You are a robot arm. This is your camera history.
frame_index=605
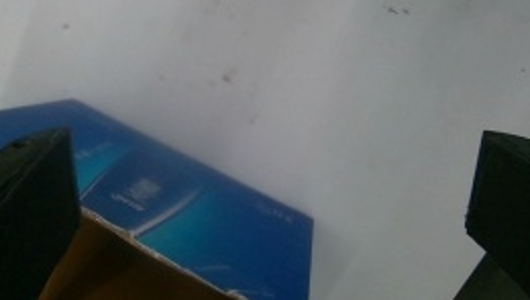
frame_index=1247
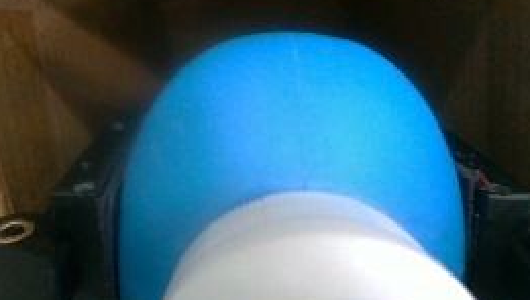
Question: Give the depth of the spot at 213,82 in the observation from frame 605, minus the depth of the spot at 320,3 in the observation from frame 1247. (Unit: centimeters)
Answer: 17 centimeters

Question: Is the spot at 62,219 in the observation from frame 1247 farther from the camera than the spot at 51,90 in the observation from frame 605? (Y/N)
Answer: N

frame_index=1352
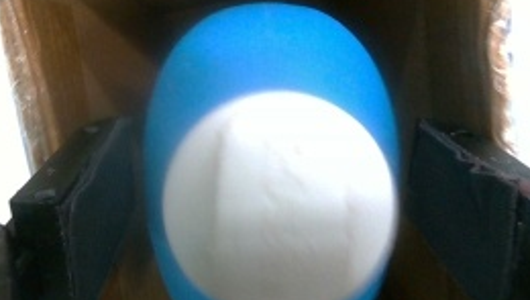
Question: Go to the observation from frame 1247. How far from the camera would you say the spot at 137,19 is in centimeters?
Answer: 17 centimeters

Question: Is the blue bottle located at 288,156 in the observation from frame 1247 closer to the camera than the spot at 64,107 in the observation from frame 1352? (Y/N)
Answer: Y

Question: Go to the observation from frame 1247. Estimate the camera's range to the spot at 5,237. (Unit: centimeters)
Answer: 6 centimeters

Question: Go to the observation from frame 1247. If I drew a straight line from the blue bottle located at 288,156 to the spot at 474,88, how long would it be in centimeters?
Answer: 4 centimeters

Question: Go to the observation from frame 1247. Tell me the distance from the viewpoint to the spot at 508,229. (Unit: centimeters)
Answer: 7 centimeters

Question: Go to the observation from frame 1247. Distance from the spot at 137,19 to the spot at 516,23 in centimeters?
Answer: 13 centimeters

